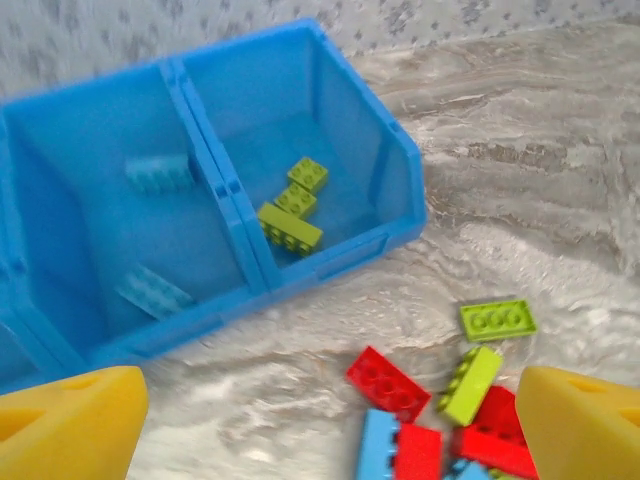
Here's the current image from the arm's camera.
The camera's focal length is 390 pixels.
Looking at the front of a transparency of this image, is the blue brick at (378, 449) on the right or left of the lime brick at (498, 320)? left
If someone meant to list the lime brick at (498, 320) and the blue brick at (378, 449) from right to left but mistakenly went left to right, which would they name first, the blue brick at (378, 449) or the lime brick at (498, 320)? the blue brick
